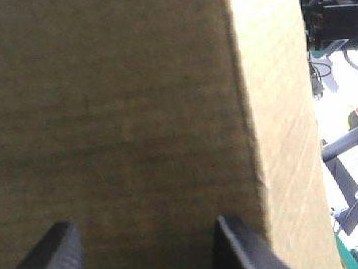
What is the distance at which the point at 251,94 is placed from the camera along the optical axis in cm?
11.4

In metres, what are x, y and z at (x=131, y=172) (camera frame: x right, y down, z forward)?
(-0.012, 0.009, 0.120)

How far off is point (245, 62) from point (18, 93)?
0.054 m

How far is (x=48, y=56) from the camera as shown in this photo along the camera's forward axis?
11.3 centimetres

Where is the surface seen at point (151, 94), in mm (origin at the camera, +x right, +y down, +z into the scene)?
(-6, -9, 113)

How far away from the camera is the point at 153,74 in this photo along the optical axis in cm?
11.1

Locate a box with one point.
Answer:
[77, 89]

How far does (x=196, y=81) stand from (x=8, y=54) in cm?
4.5

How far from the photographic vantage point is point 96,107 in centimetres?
11.6

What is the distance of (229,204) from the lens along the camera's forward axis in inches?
4.69

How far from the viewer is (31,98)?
0.386 feet

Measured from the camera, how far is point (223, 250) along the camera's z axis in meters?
0.107

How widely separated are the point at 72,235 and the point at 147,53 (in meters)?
0.043

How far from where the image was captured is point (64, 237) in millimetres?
104

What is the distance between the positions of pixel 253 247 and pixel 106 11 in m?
0.059

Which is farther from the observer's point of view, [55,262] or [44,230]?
[44,230]
